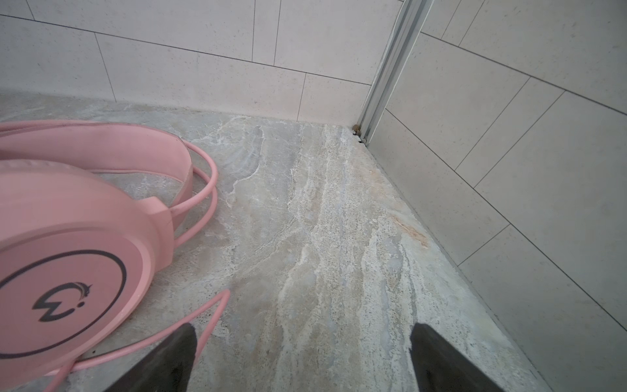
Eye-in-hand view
Prompt: How far is the pink headphones at (x=68, y=253) from my fingertips, in meters? Reply in plain English.
Response: About 0.110 metres.

